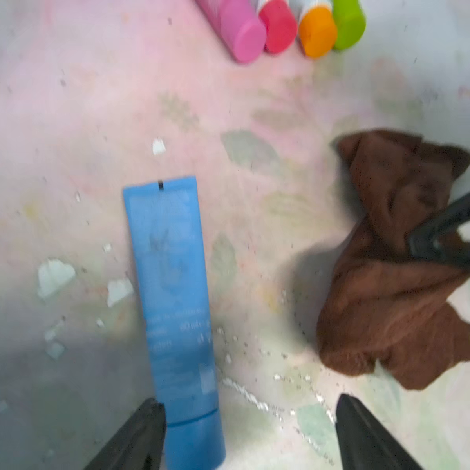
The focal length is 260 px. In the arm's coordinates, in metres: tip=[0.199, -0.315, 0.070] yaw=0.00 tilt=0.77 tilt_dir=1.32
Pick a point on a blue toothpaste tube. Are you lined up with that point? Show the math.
Blue toothpaste tube: at (162, 204)
Spot straight below the gripper: (226, 374)
Gap right in the picture ≈ -0.040 m
Gap up in the picture ≈ 0.085 m
Picture right, in the arm's axes = (cos(yaw), sin(yaw)) = (cos(0.00), sin(0.00)) = (1.000, 0.000)
Picture up, in the arm's axes = (-sin(yaw), cos(yaw)) = (0.000, 1.000)
Move = gap right * picture right + gap up * picture up = -0.040 * (1.000, 0.000) + 0.085 * (0.000, 1.000) = (-0.040, 0.085) m
Target = tip + move = (0.199, -0.315) + (-0.040, 0.085) = (0.159, -0.230) m
Distance to move = sqrt((-0.040)^2 + 0.085^2) = 0.094 m
Lined up (within 0.02 m)? 0.094 >= 0.02, so no
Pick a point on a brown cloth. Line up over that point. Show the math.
Brown cloth: at (387, 319)
Spot straight below the gripper: (226, 374)
Gap right in the picture ≈ 0.072 m
Gap up in the picture ≈ 0.027 m
Picture right, in the arm's axes = (cos(yaw), sin(yaw)) = (cos(0.00), sin(0.00)) = (1.000, 0.000)
Picture up, in the arm's axes = (-sin(yaw), cos(yaw)) = (0.000, 1.000)
Move = gap right * picture right + gap up * picture up = 0.072 * (1.000, 0.000) + 0.027 * (0.000, 1.000) = (0.072, 0.027) m
Target = tip + move = (0.199, -0.315) + (0.072, 0.027) = (0.271, -0.288) m
Distance to move = sqrt(0.072^2 + 0.027^2) = 0.077 m
Lined up to begin with (within 0.02 m)? 0.077 >= 0.02, so no
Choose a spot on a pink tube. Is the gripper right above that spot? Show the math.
Pink tube: at (232, 17)
Spot straight below the gripper: (226, 374)
Gap right in the picture ≈ -0.004 m
Gap up in the picture ≈ 0.217 m
Picture right, in the arm's axes = (cos(yaw), sin(yaw)) = (cos(0.00), sin(0.00)) = (1.000, 0.000)
Picture up, in the arm's axes = (-sin(yaw), cos(yaw)) = (0.000, 1.000)
Move = gap right * picture right + gap up * picture up = -0.004 * (1.000, 0.000) + 0.217 * (0.000, 1.000) = (-0.004, 0.217) m
Target = tip + move = (0.199, -0.315) + (-0.004, 0.217) = (0.195, -0.098) m
Distance to move = sqrt((-0.004)^2 + 0.217^2) = 0.217 m
Lined up (within 0.02 m)? 0.217 >= 0.02, so no
